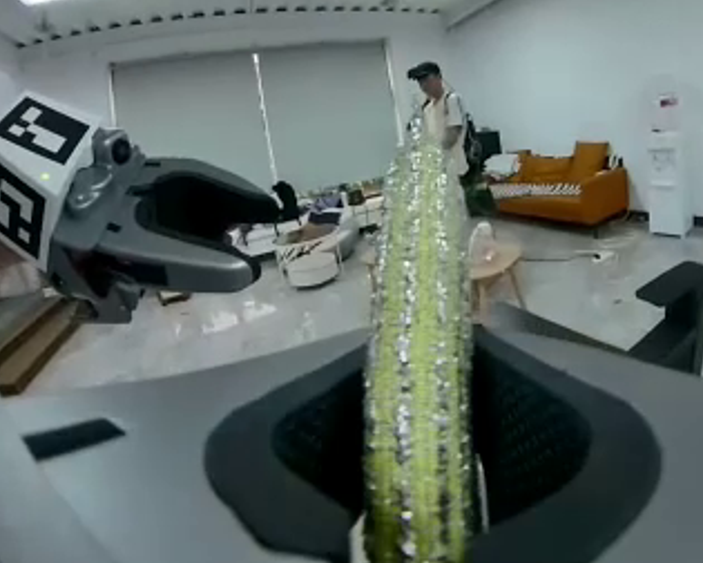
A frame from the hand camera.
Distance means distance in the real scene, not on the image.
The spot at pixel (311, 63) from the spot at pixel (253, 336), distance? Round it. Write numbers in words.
Three hundred thirty-one centimetres.

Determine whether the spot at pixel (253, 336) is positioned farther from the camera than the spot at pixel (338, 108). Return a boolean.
False

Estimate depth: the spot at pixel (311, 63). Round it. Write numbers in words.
Three hundred seventy-seven centimetres.

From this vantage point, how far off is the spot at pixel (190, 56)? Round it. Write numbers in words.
Three hundred thirty-nine centimetres.

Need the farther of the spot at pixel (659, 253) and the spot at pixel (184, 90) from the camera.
The spot at pixel (184, 90).

